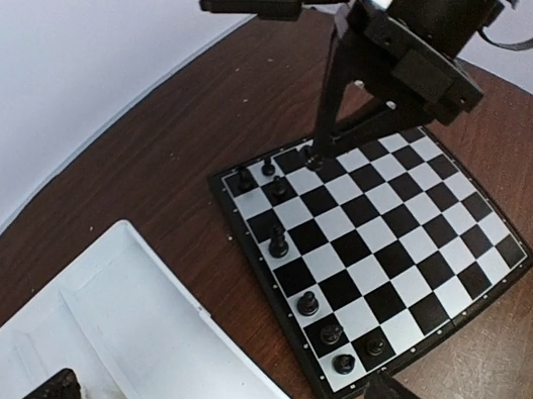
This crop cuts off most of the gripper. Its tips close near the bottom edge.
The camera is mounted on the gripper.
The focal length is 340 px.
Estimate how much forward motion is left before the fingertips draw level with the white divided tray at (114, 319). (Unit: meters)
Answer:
0.198
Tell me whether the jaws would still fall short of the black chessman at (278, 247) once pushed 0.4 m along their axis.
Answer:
no
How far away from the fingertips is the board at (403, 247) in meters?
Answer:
0.275
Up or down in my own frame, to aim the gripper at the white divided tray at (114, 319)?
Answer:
down
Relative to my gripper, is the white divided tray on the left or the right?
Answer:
left
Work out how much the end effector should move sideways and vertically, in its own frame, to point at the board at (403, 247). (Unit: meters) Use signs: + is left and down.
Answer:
-0.177, 0.064
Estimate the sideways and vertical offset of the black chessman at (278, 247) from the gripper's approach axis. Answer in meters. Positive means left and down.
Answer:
-0.053, 0.071
